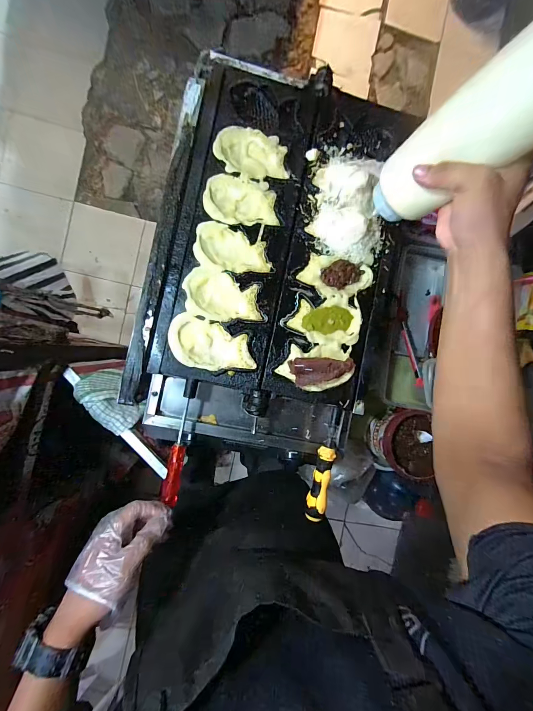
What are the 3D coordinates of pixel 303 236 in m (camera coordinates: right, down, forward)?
(0.060, -0.195, 0.497)

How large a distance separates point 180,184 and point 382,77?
155.9 centimetres

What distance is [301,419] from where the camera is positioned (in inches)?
21.95

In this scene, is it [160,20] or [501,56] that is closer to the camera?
[501,56]

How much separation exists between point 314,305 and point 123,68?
159.3cm

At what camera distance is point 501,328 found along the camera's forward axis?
0.329 m

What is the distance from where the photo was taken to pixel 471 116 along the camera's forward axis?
0.944 feet

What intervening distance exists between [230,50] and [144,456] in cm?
173.5

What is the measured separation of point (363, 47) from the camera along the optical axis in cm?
141.0

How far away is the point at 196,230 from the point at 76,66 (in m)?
1.450

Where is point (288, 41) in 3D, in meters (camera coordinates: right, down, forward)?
(0.100, -1.445, 1.395)

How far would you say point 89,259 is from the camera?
1.289 meters

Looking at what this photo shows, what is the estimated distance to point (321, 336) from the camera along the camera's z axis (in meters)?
0.496

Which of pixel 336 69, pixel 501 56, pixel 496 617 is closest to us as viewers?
pixel 496 617

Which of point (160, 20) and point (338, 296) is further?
point (160, 20)

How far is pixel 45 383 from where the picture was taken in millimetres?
603

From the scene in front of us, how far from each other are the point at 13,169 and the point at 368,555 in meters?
2.336

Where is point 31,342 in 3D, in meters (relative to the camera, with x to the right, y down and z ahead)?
(-0.422, -0.023, 0.544)

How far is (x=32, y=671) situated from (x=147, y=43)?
197.7 centimetres

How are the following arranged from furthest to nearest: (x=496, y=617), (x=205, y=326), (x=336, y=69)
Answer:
(x=336, y=69) > (x=205, y=326) > (x=496, y=617)

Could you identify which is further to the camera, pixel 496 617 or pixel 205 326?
pixel 205 326

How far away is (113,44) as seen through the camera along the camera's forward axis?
1302mm

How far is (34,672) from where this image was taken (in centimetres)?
30.4
